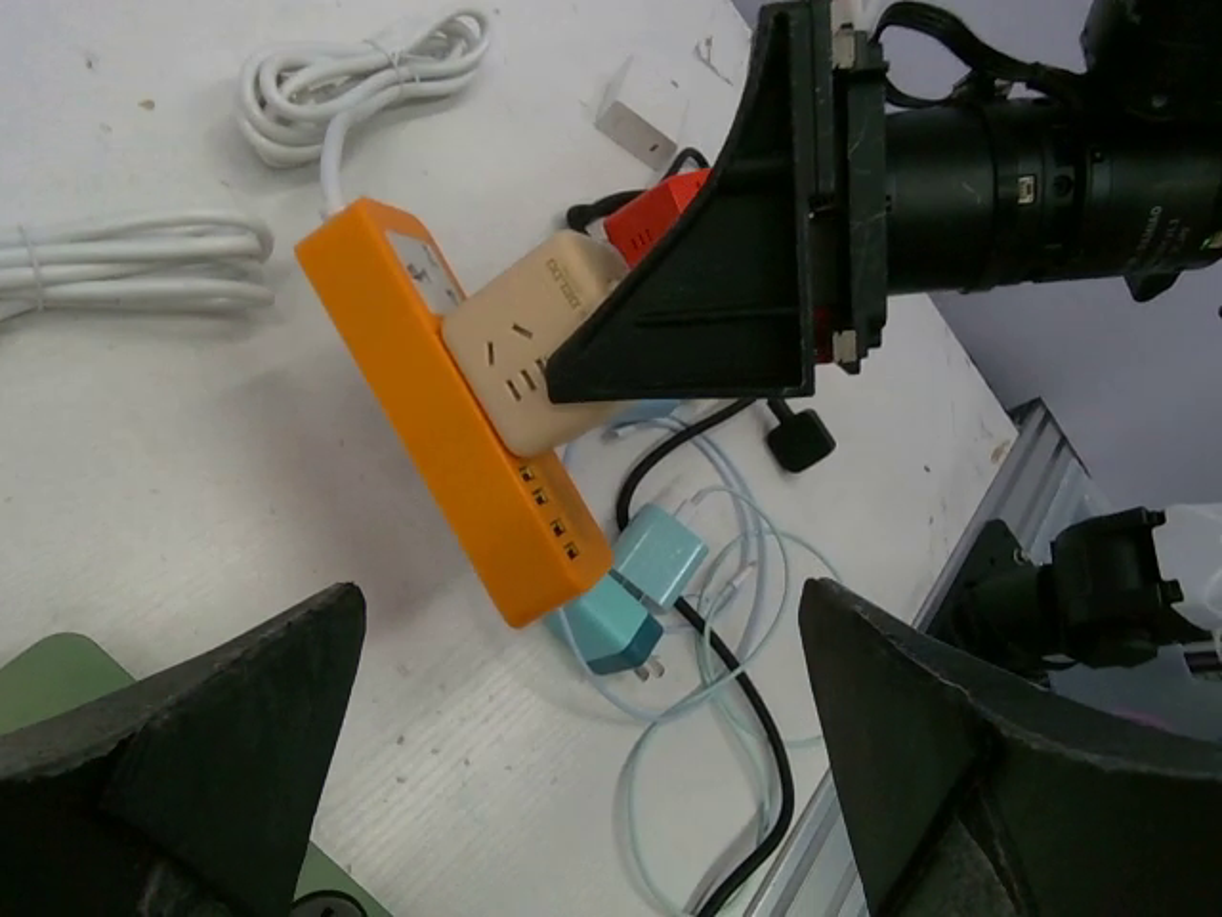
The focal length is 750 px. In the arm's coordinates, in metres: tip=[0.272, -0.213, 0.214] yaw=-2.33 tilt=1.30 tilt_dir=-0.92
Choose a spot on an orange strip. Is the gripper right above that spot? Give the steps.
Orange strip: pixel (440, 421)
Going straight down, the gripper lands at: (341, 690)
Gap right in the picture ≈ -0.005 m (as if seen from straight overhead; perspective puts the point's pixel right of the landing spot)
Gap up in the picture ≈ 0.075 m
Picture right, in the arm's axes = (cos(yaw), sin(yaw)) = (cos(-2.33), sin(-2.33)) = (-0.688, -0.725)
Picture up, in the arm's axes = (-sin(yaw), cos(yaw)) = (0.725, -0.688)
Move = gap right * picture right + gap up * picture up = -0.005 * (-0.688, -0.725) + 0.075 * (0.725, -0.688) = (0.058, -0.048) m
Goal = tip + move = (0.272, -0.213) + (0.058, -0.048) = (0.330, -0.261) m
Distance to move = sqrt(0.058^2 + (-0.048)^2) = 0.075 m
Lined up (within 0.02 m)? 0.075 >= 0.02, so no
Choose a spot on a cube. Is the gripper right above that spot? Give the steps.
Cube: pixel (526, 335)
Going straight down, the gripper lands at: (341, 690)
Gap right in the picture ≈ 0.010 m
Gap up in the picture ≈ 0.096 m
Picture right, in the arm's axes = (cos(yaw), sin(yaw)) = (cos(-2.33), sin(-2.33)) = (-0.688, -0.725)
Picture up, in the arm's axes = (-sin(yaw), cos(yaw)) = (0.725, -0.688)
Move = gap right * picture right + gap up * picture up = 0.010 * (-0.688, -0.725) + 0.096 * (0.725, -0.688) = (0.063, -0.073) m
Goal = tip + move = (0.272, -0.213) + (0.063, -0.073) = (0.335, -0.286) m
Distance to move = sqrt(0.063^2 + (-0.073)^2) = 0.096 m
Lined up (within 0.02 m)? 0.096 >= 0.02, so no
